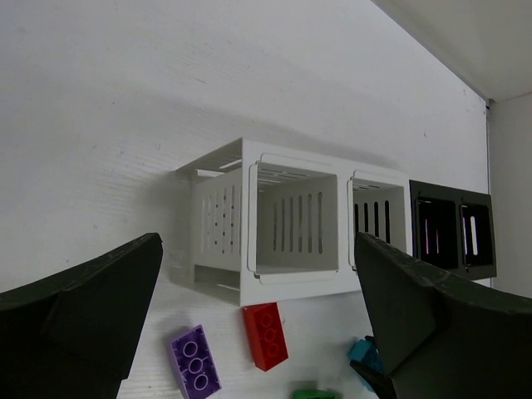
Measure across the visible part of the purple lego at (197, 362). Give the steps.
Physical span ~ 3.4 cm
Edge pixels: (174, 370), (212, 358)
Span in pixels = sqrt((212 - 174)**2 + (370 - 358)**2) = 40 px
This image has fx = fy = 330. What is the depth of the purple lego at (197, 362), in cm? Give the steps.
Depth = focal length * physical span / span in pixels = 330 * 3.4 / 40 = 28.1 cm
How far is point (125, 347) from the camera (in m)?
0.114
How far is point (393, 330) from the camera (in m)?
0.104
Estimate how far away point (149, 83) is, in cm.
30.8
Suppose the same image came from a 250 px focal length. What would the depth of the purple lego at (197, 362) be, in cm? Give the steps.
Depth = focal length * physical span / span in pixels = 250 * 3.4 / 40 = 21.2 cm
